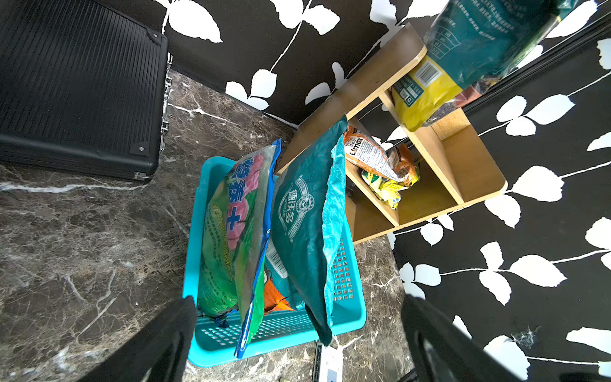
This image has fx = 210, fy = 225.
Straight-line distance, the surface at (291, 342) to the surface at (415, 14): 26.6 in.
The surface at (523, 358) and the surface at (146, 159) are 40.5 in apart.
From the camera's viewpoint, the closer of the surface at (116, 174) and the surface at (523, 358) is the surface at (116, 174).
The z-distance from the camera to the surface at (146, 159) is 12.4 in.
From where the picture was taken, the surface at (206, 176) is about 12.6 in away.
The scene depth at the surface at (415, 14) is 19.8 in.
